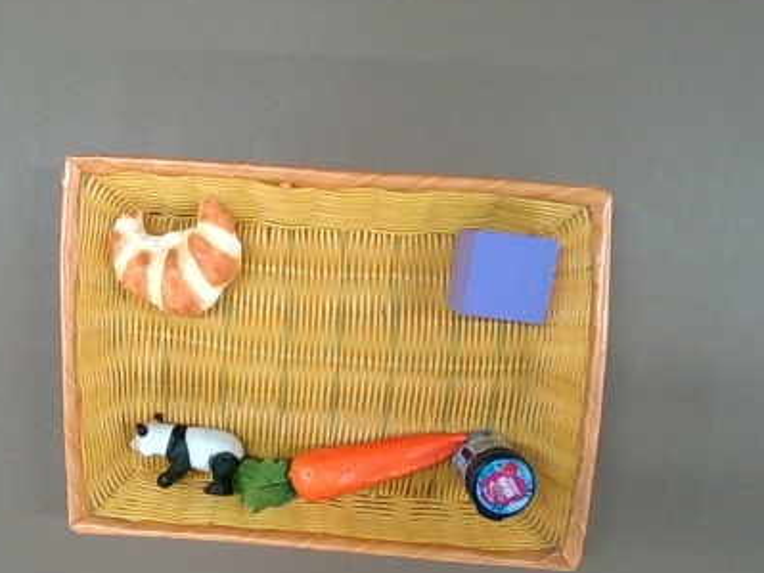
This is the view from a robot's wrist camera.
**Question:** If a caption for this image read 'the purple block located at column 502, row 275 is on the left, the toy panda located at column 192, row 447 is on the right', would the caption contain an error?
**Answer:** yes

**Question:** If a robot used the toy panda located at column 192, row 447's position as its estimate of where the purple block located at column 502, row 275 is, which way would that estimate be off in the image, right or left?
**Answer:** left

**Question:** To reach the carrot located at column 328, row 472 starting at the croissant located at column 179, row 271, which would be the wrong way to move in the image, left or right?
**Answer:** left

